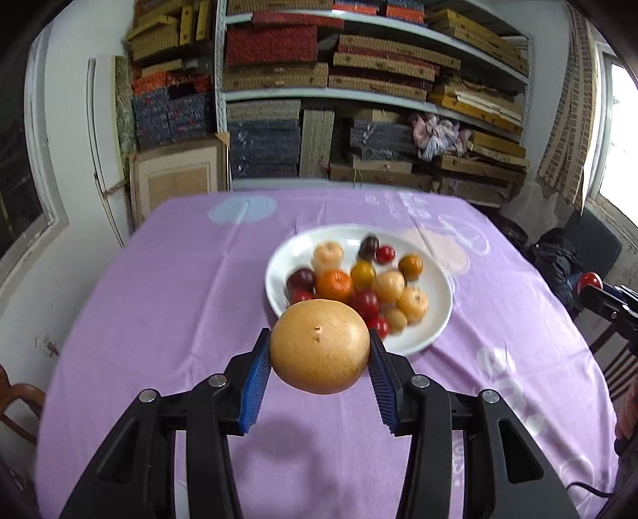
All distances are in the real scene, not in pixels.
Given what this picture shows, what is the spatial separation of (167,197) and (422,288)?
1.36m

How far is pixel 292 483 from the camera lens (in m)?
0.16

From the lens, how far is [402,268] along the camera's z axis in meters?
0.35

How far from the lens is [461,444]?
18.0cm

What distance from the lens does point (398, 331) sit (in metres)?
0.28

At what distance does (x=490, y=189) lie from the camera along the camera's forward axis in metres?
1.24

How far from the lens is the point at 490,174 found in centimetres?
114.9

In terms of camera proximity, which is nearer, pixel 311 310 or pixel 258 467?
pixel 311 310

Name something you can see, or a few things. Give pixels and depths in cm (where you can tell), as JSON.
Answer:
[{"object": "bag", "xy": [570, 255]}, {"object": "round tan pear", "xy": [319, 345], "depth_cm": 8.9}, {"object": "purple patterned cloth", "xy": [167, 303], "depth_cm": 31.4}, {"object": "tomato", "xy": [590, 280]}, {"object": "white plate", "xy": [436, 323], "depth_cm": 27.6}]

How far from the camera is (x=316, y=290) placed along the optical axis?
0.30 m

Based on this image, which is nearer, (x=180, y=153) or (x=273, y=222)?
(x=273, y=222)

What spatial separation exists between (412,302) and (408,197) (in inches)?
17.88

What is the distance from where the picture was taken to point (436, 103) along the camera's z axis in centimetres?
101.2

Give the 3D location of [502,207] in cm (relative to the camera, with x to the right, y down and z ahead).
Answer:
(134.8, -48.3, 140.7)

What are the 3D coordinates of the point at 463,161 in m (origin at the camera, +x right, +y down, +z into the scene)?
(0.801, -0.621, 1.110)

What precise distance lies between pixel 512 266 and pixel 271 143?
123.0 cm

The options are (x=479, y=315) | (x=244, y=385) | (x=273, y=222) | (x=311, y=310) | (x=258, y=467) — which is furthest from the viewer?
(x=273, y=222)

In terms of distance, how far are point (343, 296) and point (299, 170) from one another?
1192 mm
